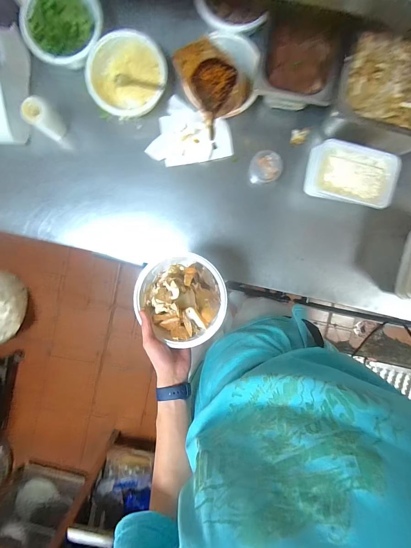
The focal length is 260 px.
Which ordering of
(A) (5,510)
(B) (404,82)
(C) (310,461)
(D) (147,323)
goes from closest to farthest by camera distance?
1. (C) (310,461)
2. (D) (147,323)
3. (B) (404,82)
4. (A) (5,510)

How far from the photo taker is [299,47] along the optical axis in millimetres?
567

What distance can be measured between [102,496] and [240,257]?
130.6cm

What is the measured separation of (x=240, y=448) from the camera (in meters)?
0.27

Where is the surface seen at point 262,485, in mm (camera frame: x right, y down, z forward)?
(49, 180, 220)

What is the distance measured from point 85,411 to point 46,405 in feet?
0.75

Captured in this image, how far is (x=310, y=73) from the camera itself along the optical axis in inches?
22.76

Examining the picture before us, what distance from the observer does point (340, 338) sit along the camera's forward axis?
1.43 m

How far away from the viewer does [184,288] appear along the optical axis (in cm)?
48.2

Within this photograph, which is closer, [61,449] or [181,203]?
[181,203]

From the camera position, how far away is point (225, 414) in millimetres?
360

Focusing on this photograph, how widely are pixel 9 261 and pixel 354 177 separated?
5.137 feet

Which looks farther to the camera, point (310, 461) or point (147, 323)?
point (147, 323)

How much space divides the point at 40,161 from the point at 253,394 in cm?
73.7

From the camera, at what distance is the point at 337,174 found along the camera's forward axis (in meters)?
0.55

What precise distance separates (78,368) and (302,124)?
1.72 metres

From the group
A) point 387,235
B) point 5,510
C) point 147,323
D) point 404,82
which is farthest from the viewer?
point 5,510

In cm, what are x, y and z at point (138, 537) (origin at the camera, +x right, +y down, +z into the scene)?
(-7.9, 31.5, 30.9)

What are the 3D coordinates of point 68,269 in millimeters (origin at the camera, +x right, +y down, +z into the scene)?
(-771, -25, 1463)

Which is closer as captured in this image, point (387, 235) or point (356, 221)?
point (356, 221)

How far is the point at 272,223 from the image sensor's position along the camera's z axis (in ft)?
2.17

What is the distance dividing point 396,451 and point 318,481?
0.06 meters

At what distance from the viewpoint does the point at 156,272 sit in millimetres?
504
